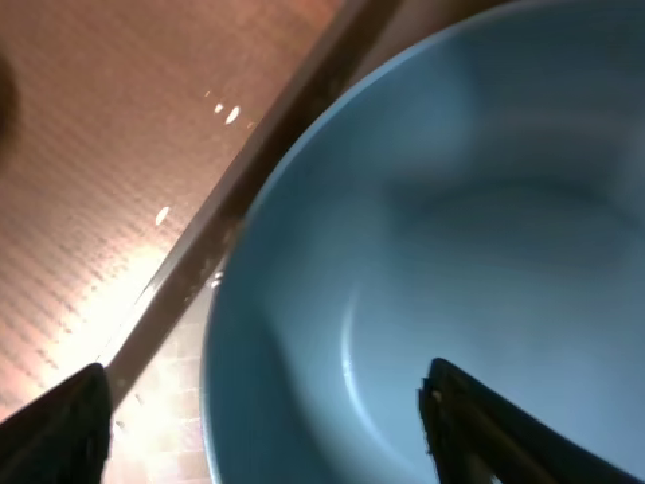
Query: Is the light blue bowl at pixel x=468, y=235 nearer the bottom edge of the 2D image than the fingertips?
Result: No.
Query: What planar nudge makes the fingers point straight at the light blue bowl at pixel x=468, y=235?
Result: Right by 74 millimeters, up by 9 millimeters.
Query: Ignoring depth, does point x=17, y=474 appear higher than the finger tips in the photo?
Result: No.
